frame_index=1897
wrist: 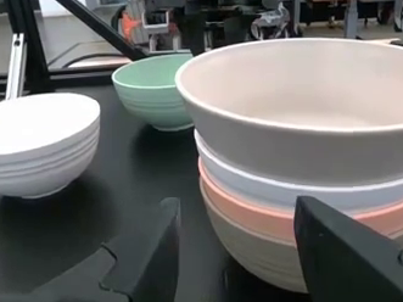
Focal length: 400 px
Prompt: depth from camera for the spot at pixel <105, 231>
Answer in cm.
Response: 35.4 cm.

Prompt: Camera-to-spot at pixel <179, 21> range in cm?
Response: 52.1 cm.

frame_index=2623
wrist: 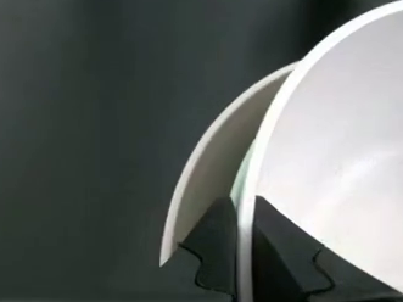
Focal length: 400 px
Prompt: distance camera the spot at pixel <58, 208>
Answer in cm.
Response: 28.3 cm.

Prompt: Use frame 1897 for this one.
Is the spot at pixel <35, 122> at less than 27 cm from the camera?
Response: No.

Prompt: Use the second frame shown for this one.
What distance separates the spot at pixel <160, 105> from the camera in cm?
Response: 31.4 cm.

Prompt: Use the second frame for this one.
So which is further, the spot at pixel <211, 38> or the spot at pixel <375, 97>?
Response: The spot at pixel <211, 38>.

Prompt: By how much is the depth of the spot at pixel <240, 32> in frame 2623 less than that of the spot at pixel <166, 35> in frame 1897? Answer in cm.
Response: 210.9 cm.

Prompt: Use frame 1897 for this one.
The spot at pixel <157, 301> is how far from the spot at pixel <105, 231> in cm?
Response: 29.2 cm.

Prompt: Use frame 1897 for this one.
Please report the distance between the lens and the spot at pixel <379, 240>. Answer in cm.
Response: 7.8 cm.

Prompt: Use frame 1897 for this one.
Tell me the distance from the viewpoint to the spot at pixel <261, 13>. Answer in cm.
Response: 56.3 cm.

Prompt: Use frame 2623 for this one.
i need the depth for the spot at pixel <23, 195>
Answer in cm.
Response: 28.6 cm.

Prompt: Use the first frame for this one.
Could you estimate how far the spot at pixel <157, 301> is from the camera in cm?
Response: 7.6 cm.

